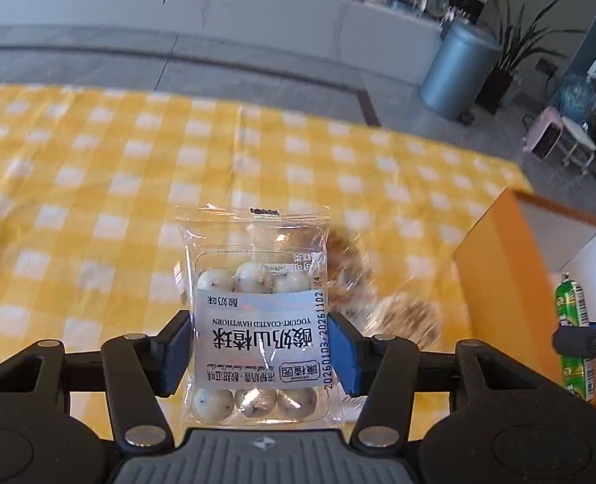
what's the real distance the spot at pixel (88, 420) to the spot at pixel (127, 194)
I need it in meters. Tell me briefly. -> About 0.223m, straight-line.
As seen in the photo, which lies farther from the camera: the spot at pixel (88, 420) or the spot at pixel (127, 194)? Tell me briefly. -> The spot at pixel (127, 194) is the more distant one.
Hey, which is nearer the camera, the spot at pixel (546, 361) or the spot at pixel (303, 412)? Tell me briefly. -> The spot at pixel (303, 412) is in front.
